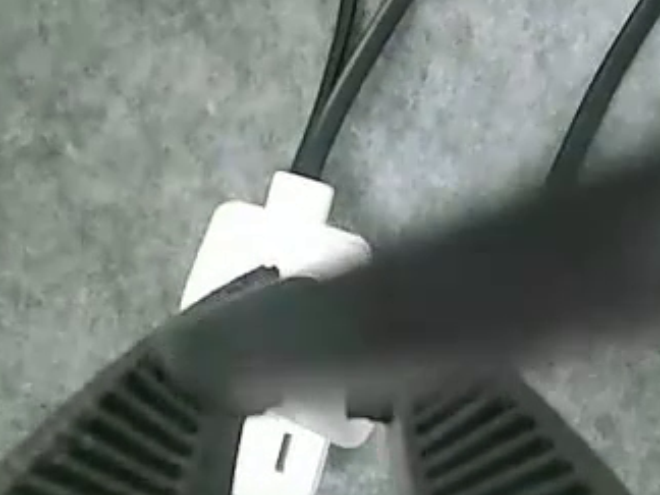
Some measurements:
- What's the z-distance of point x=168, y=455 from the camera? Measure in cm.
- 9.8 cm
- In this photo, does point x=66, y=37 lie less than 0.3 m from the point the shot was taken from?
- yep
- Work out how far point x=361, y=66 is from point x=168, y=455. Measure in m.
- 0.109 m
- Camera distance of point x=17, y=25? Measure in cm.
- 19.2 cm
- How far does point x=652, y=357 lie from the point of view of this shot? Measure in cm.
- 19.2 cm
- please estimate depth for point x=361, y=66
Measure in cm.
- 18.7 cm
